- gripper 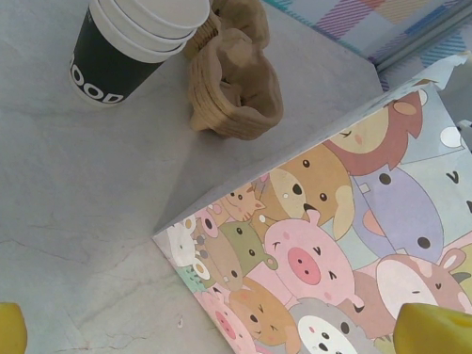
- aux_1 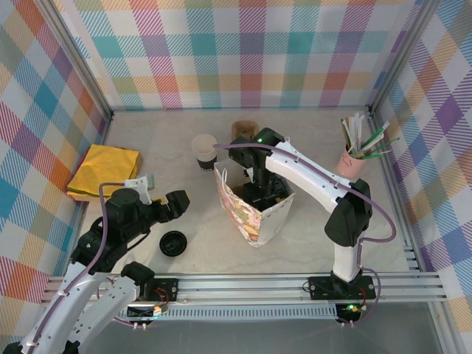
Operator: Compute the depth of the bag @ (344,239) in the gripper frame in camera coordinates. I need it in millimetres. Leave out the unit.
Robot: 211
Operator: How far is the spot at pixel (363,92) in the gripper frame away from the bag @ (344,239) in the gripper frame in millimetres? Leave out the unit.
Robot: 673
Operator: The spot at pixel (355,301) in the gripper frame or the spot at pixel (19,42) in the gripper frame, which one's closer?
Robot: spot at pixel (355,301) in the gripper frame
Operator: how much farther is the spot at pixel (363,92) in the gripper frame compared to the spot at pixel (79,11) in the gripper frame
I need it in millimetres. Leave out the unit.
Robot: 411
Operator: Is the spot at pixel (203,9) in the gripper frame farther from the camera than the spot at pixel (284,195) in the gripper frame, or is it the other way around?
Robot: spot at pixel (203,9) in the gripper frame
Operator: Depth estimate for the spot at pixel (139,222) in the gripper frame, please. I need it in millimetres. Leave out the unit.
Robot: 351
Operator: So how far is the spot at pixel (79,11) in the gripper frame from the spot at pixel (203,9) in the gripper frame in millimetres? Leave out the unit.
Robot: 185
